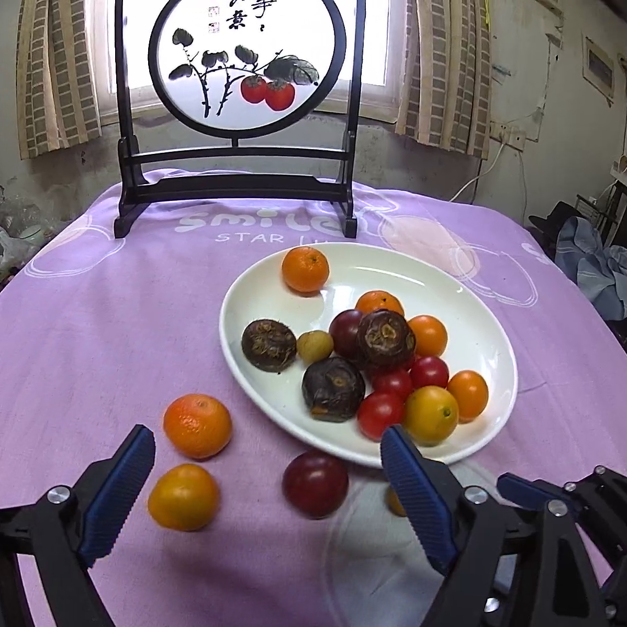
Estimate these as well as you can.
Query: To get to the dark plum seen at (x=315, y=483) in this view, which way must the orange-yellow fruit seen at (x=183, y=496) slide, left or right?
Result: right
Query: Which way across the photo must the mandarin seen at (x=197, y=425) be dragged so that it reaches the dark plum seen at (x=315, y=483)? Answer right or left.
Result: right
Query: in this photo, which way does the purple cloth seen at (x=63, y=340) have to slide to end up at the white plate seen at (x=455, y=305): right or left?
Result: right
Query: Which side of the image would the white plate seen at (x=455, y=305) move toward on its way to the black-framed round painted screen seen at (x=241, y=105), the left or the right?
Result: left
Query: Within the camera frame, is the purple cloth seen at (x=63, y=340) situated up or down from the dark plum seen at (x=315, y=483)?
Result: up
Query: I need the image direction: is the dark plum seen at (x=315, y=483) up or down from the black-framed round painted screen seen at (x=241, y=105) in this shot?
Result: down
